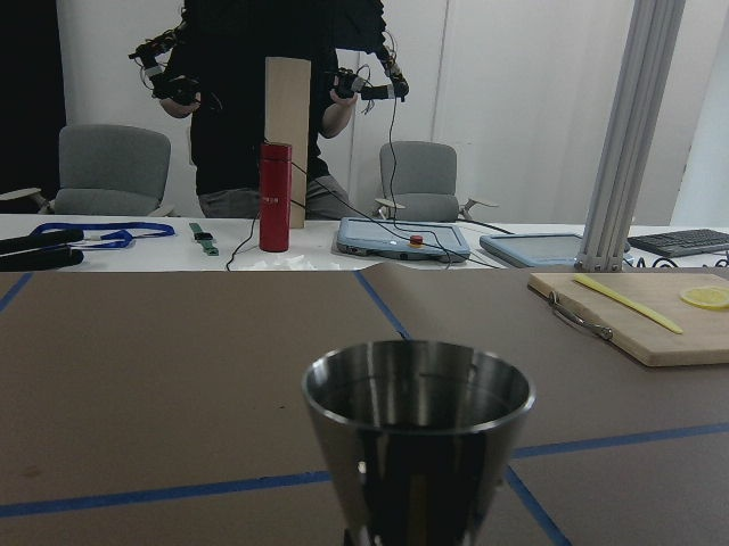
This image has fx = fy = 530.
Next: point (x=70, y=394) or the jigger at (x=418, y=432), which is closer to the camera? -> The jigger at (x=418, y=432).
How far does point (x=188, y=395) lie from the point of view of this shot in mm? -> 422 millimeters.
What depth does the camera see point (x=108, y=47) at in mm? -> 2159 millimeters.
